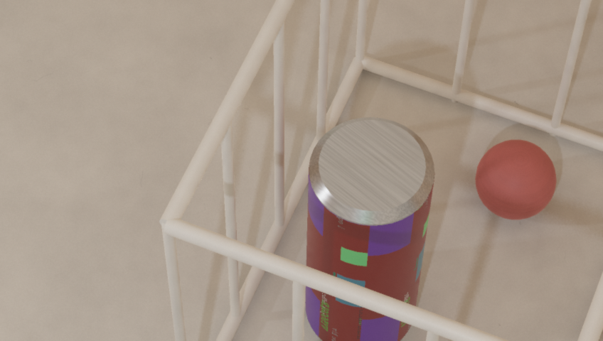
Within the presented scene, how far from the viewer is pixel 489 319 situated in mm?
836

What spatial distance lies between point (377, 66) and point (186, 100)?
0.102m

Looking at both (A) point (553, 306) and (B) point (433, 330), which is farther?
(A) point (553, 306)

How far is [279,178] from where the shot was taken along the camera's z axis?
814mm

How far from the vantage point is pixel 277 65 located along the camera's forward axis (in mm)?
735

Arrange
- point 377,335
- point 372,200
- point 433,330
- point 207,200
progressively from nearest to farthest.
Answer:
point 433,330
point 372,200
point 377,335
point 207,200

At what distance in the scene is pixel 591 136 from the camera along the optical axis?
2.896 feet

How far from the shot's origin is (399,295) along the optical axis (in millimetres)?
779

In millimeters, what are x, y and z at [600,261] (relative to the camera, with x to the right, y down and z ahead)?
(148, 45, 854)

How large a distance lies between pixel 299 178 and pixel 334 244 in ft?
0.438

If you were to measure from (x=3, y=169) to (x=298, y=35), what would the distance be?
17.2cm

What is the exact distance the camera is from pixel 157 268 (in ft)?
2.787

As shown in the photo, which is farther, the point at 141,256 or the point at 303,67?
the point at 303,67

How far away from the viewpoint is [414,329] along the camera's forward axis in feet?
2.733

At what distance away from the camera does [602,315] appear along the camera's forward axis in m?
0.633

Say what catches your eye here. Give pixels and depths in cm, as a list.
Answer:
- can [367,224]: 71.4 cm

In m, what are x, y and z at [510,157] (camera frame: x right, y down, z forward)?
(0.101, -0.006, 0.839)

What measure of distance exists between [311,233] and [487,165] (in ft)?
0.419
